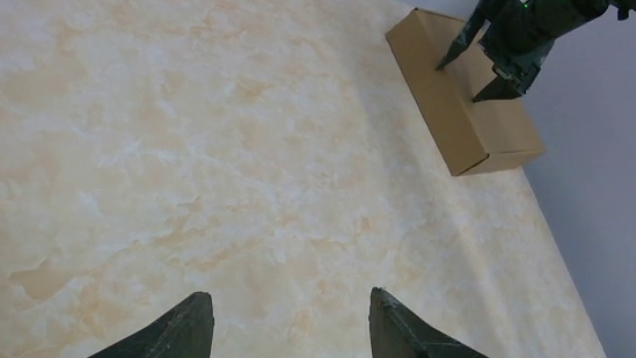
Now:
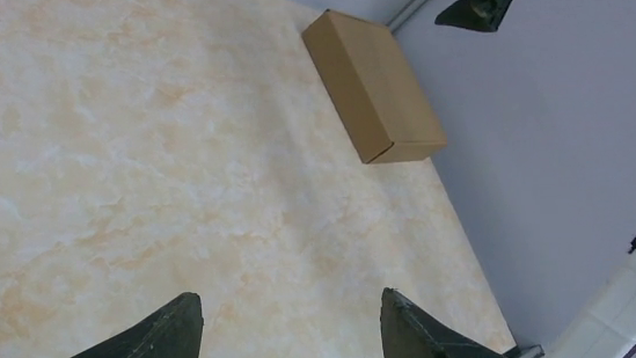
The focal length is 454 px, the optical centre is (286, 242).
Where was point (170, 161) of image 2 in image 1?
[249, 159]
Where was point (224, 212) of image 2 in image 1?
[302, 214]
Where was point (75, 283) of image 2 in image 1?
[151, 283]
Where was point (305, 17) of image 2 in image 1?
[389, 11]
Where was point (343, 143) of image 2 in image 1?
[427, 144]
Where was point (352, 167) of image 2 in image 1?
[437, 170]
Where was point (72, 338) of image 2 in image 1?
hidden
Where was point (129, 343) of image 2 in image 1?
on the gripper
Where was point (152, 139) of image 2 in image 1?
[231, 136]
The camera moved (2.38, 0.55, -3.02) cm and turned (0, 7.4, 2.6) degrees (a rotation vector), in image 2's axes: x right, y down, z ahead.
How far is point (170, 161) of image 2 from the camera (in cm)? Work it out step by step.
In image 1: (249, 159)
Lens distortion: small
With the camera's turn undone = (249, 159) rotated by (0, -7.4, -2.6) degrees = (185, 161)
Disparity in x = 185 − 170 = 15 px
Pixels from centre = 185 − 286 = -101 px
Depth = (focal length × move right − pixels from centre × move ahead) ÷ disparity = (454 × 2.38 − (-101) × (-3.02)) ÷ 15 = (1080.52 − 305.02) ÷ 15 = 775.5 ÷ 15 = 51.7 cm
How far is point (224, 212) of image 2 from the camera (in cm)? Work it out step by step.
In image 1: (302, 214)
Lens distortion: small
With the camera's turn undone = (302, 214) rotated by (0, -7.4, -2.6) degrees = (242, 215)
Disparity in x = 242 − 224 = 18 px
Pixels from centre = 242 − 286 = -44 px
Depth = (focal length × move right − pixels from centre × move ahead) ÷ disparity = (454 × 2.38 − (-44) × (-3.02)) ÷ 18 = (1080.52 − 132.88) ÷ 18 = 947.64 ÷ 18 = 52.6 cm
